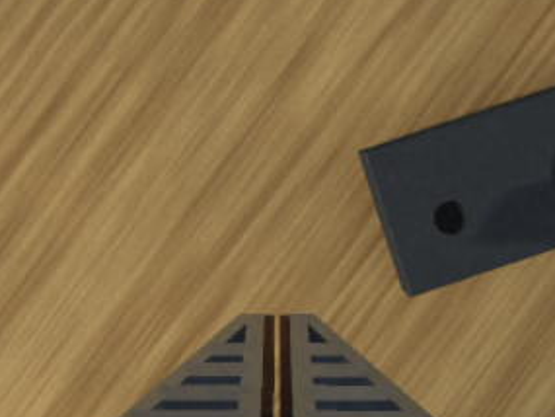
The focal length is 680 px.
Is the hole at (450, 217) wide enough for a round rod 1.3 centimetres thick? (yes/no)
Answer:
no
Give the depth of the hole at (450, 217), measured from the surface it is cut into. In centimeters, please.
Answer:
around 0.7 centimetres
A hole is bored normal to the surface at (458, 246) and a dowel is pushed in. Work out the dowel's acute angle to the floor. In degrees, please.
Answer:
around 90°
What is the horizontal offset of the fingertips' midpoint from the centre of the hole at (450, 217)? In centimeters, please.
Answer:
around 4.6 centimetres
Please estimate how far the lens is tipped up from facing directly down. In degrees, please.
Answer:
around 7°
